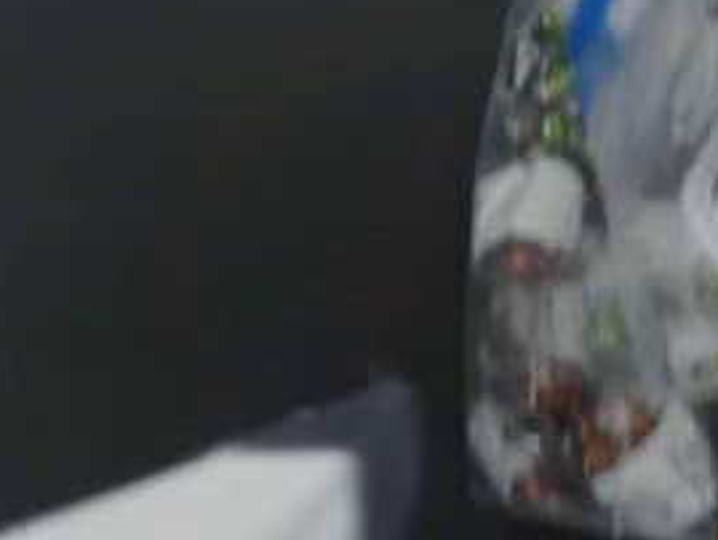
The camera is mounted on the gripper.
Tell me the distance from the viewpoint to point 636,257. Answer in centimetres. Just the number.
27.5
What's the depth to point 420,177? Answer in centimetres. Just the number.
34.8
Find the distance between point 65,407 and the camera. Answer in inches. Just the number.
12.6
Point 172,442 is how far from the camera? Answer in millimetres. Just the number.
314
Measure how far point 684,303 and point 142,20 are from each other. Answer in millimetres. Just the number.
159
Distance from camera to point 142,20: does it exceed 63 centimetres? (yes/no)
no
